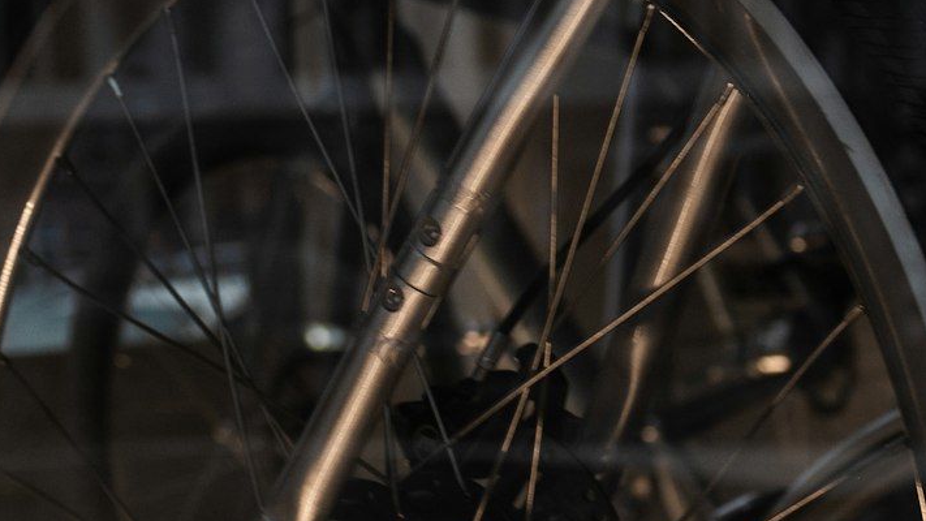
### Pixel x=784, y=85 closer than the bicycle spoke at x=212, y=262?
yes

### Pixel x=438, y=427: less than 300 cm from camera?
yes

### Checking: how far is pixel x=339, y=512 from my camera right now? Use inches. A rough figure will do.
Pixel x=339, y=512 sits about 39 in away.

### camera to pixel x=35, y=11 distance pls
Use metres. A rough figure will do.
It's 1.12 m away.

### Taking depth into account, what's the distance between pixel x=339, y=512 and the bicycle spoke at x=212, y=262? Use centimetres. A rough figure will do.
Best guess: 20 cm.

